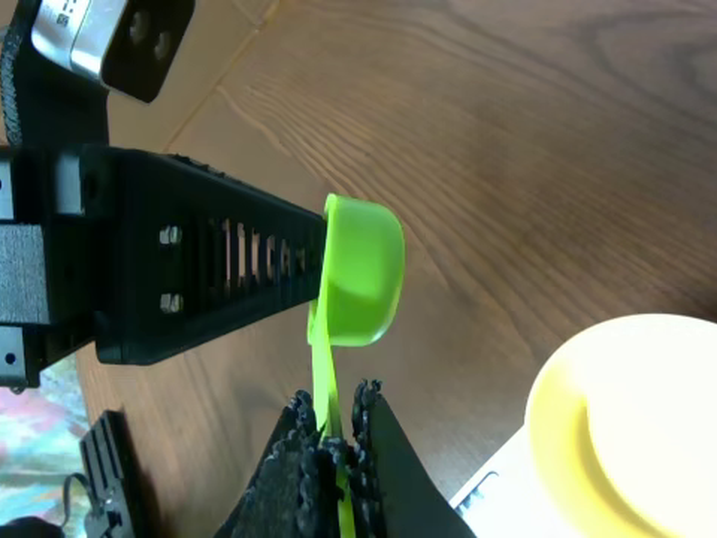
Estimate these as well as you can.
Of pixel column 435, row 332 and pixel column 42, row 432, the shallower in depth is pixel column 435, row 332.
The image puts pixel column 96, row 483 at a depth of 525 millimetres.
Seen from the camera, pixel column 438, row 206 lies at a depth of 449 millimetres.
The vector from pixel column 108, row 450 to pixel column 438, row 206 has a length of 462 millimetres.
Judging by eye, pixel column 108, row 450 is 544 millimetres from the camera.
